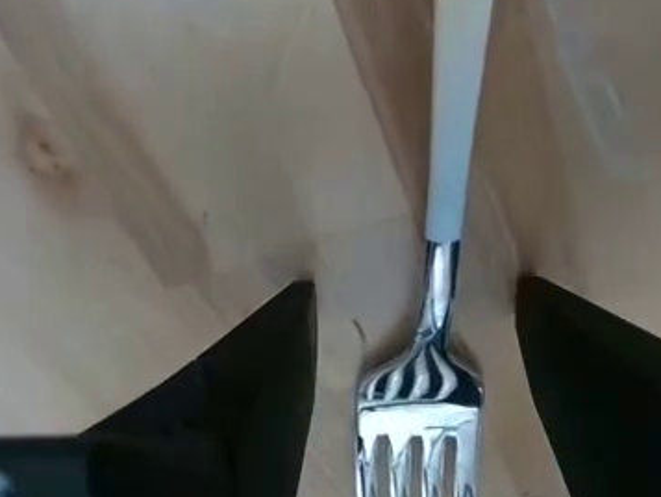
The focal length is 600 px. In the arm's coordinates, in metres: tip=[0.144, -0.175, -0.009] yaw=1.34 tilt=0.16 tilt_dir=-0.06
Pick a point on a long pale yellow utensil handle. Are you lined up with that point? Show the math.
Long pale yellow utensil handle: pixel (465, 10)
Spot straight below the gripper: (409, 281)
Error right in the picture ≈ 0.007 m
Error up in the picture ≈ 0.051 m
Picture right, in the arm's axes = (cos(yaw), sin(yaw)) = (cos(1.34), sin(1.34)) = (0.229, 0.973)
Picture up, in the arm's axes = (-sin(yaw), cos(yaw)) = (-0.973, 0.229)
Move = error right · picture right + error up · picture up = 0.007 · (0.229, 0.973) + 0.051 · (-0.973, 0.229) = (-0.048, 0.018) m
Target = tip + move = (0.144, -0.175) + (-0.048, 0.018) = (0.096, -0.157) m
Length of the move = √((-0.048)² + 0.018²) = 0.051 m
Lined up (within 0.02 m)? 0.051 ≥ 0.02, so no
